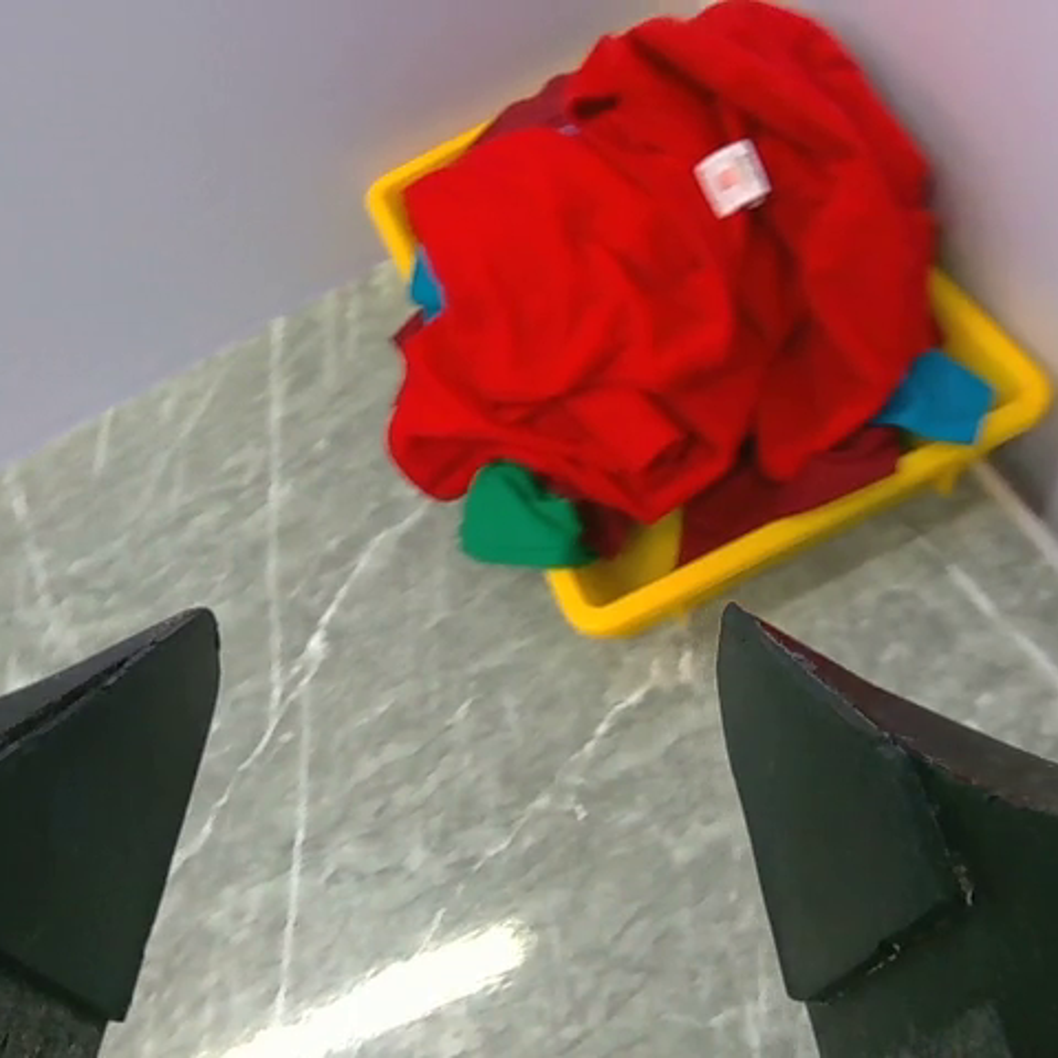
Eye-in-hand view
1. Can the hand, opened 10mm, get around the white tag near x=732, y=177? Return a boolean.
False
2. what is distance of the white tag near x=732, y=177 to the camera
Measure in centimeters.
37
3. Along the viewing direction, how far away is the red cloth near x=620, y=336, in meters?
0.39
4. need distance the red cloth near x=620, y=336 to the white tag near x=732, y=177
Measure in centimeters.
8
